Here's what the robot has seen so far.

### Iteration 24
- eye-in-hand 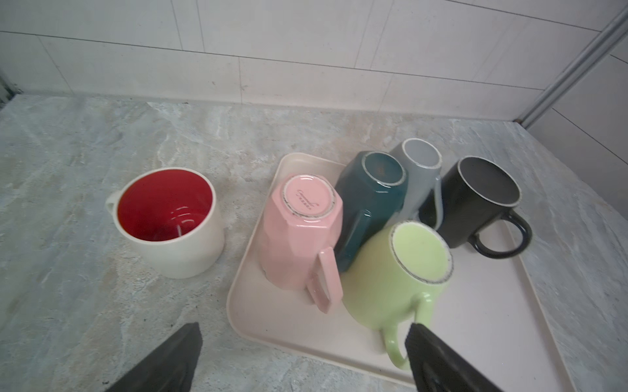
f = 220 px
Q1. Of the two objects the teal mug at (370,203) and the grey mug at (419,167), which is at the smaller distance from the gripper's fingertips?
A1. teal mug

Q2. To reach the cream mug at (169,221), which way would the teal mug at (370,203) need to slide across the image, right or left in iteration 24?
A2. left


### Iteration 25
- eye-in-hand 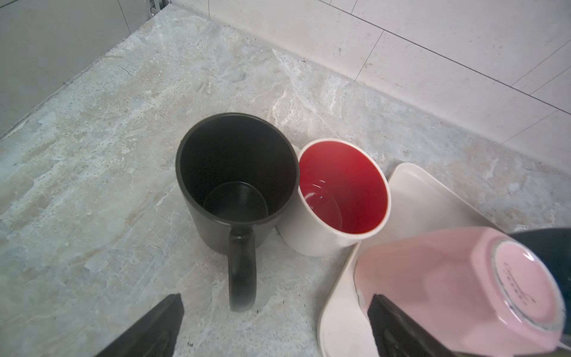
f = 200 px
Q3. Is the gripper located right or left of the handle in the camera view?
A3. right


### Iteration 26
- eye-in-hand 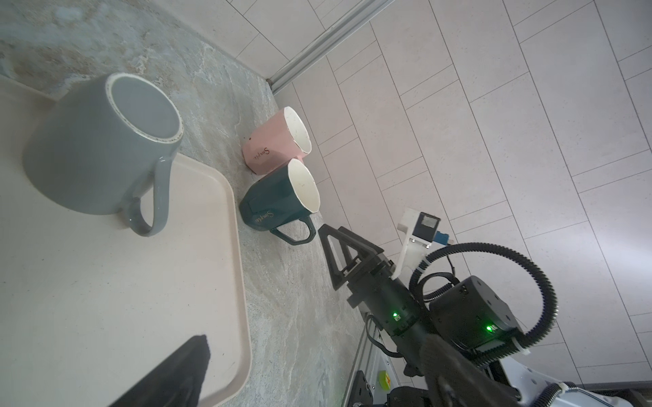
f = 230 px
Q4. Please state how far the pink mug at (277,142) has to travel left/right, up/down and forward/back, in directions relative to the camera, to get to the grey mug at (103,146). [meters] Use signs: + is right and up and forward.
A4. -0.081, -0.069, -0.226

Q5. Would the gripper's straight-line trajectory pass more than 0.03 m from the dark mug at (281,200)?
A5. yes

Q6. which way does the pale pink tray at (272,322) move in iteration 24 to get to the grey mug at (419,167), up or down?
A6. up

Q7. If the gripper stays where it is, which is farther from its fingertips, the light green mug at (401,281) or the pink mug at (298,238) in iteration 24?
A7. light green mug

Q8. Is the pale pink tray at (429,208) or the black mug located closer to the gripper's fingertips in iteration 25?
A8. black mug

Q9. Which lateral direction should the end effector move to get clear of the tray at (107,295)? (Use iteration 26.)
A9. right

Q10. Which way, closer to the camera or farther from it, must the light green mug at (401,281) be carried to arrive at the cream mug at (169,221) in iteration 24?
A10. farther

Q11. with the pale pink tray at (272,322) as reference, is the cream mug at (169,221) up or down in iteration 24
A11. up

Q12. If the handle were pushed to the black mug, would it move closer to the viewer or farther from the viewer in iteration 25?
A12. farther

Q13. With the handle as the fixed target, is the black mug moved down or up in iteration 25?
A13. down

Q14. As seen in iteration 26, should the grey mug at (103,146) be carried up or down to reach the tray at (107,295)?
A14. down

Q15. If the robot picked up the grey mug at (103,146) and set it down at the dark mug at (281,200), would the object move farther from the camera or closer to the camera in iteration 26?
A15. farther

